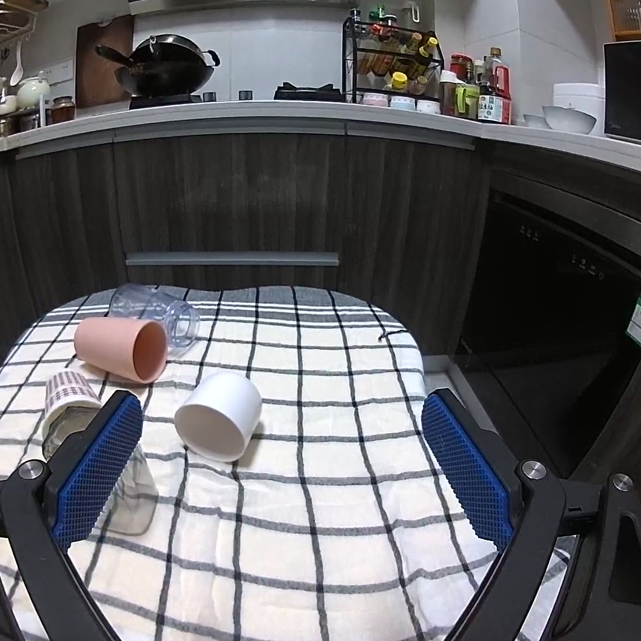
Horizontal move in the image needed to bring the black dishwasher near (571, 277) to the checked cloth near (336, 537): left.
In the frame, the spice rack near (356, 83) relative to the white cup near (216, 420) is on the right.
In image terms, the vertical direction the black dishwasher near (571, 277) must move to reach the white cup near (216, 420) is down.
